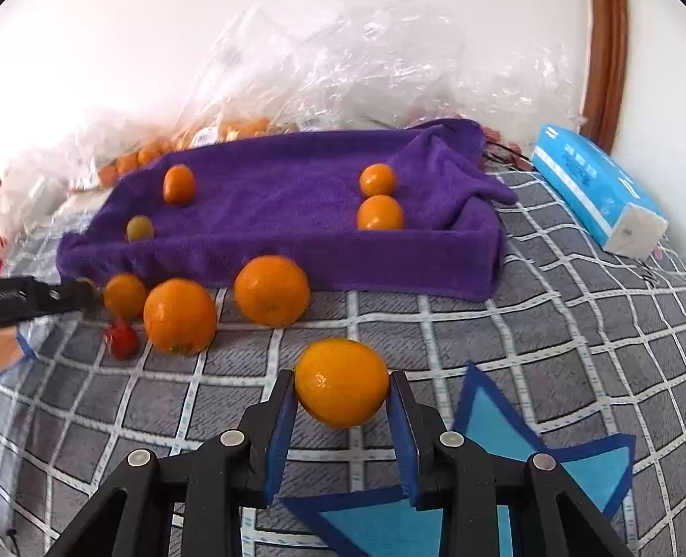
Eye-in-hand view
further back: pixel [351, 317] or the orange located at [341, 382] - Pixel [351, 317]
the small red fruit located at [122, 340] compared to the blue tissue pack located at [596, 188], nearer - The small red fruit
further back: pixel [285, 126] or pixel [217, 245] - Pixel [285, 126]
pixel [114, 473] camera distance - 4.8 cm
